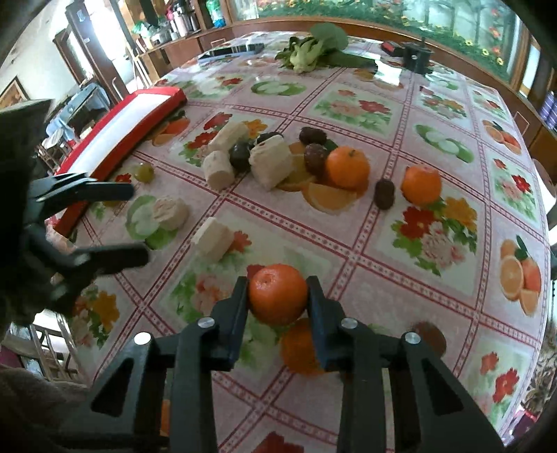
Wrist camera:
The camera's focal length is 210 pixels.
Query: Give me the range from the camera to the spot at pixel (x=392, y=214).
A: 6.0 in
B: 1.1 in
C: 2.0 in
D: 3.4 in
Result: A
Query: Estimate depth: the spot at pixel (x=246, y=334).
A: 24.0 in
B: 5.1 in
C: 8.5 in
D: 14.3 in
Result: B
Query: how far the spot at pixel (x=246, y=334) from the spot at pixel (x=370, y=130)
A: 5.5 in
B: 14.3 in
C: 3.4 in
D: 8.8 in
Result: D
